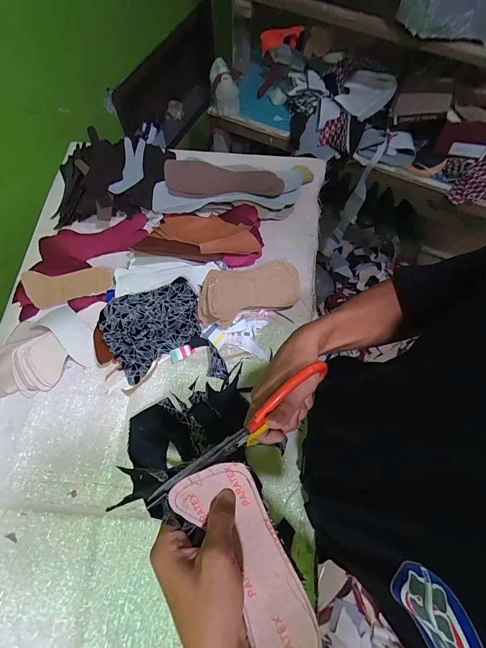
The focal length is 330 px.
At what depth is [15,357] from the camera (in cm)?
56.7

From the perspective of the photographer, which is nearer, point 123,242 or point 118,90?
point 123,242

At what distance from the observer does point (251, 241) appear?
0.660m

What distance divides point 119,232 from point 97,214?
5.1cm

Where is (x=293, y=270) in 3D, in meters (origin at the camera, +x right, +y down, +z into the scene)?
(0.096, -0.100, 0.617)

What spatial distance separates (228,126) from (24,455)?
1.020 meters

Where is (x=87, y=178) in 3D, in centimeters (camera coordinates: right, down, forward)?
(-31.0, -28.9, 64.9)

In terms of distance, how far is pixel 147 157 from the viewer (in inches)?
27.71

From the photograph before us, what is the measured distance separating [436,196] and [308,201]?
42.6cm

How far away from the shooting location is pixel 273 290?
0.608 metres

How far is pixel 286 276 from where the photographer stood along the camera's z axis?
608 mm

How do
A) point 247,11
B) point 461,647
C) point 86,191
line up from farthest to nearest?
point 247,11 → point 86,191 → point 461,647

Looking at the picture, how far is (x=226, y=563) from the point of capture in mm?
243

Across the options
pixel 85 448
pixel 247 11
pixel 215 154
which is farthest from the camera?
pixel 247 11

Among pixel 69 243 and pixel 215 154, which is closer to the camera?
pixel 69 243

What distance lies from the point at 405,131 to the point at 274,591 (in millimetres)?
1051

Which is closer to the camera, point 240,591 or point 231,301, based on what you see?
point 240,591

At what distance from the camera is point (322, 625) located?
101.8cm

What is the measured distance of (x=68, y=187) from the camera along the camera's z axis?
0.699 meters

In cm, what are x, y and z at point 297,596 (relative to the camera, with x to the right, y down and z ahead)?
(4.1, 20.7, 24.9)

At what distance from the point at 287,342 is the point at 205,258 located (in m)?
0.329

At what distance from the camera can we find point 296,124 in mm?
946

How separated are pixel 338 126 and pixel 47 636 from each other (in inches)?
46.86
